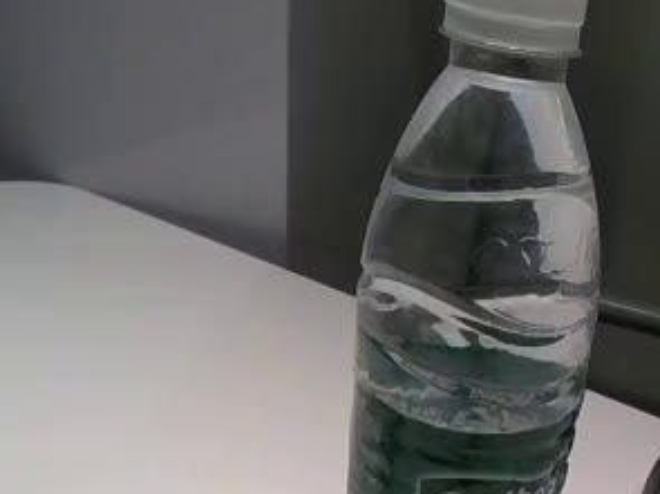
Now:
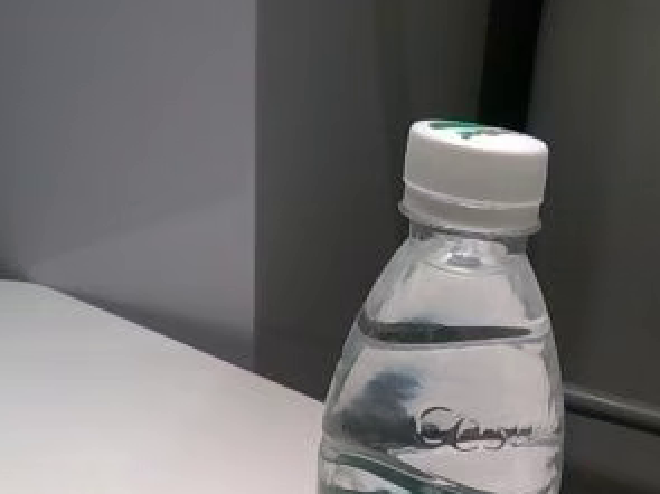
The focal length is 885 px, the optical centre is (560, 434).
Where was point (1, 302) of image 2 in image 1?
[36, 203]
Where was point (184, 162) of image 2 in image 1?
[211, 55]
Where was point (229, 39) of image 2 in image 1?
out of view
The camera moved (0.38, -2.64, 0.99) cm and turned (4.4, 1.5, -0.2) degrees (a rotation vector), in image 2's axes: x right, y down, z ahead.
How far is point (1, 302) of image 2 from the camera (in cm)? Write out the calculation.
In image 1: (36, 203)
Lens distortion: too large to triangulate
Estimated depth ≈ 63.1 cm
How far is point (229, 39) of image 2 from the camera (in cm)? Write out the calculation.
In image 1: out of view, so can't triangulate
Estimated depth ≈ 53.9 cm
